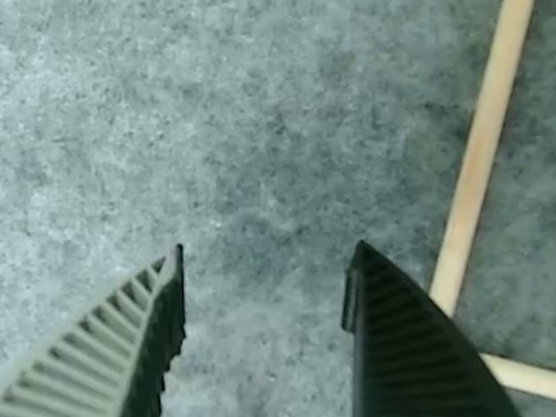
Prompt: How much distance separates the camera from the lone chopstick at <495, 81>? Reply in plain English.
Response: That's 11.5cm.

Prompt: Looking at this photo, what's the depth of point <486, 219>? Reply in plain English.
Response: That's 12.2cm.

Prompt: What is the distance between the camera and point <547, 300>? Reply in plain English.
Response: Point <547, 300> sits about 12.6cm away.

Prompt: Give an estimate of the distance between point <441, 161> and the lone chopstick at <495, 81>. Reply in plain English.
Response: Somewhere around 1.7cm.

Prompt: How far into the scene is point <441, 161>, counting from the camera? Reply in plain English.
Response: About 12.1cm.

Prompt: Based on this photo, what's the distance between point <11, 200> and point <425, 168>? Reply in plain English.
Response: About 8.4cm.

